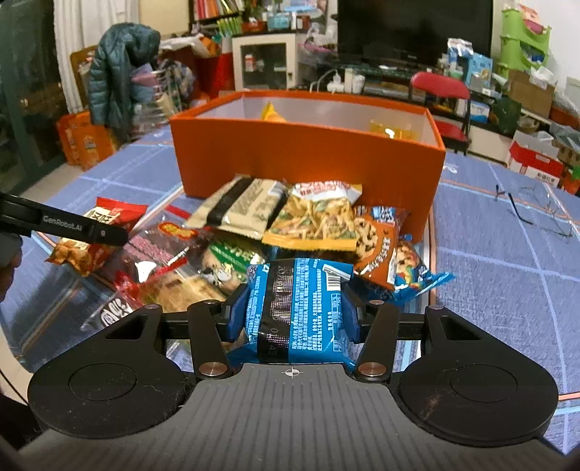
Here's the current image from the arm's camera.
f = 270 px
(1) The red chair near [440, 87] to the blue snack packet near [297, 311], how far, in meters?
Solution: 1.321 m
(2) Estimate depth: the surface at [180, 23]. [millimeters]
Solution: 1658 mm
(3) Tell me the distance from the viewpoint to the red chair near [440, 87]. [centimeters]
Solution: 101.2 cm
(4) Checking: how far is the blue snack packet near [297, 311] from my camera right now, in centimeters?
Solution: 11.5 cm
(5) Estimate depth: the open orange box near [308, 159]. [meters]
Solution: 0.236 m
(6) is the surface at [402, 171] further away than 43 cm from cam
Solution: no
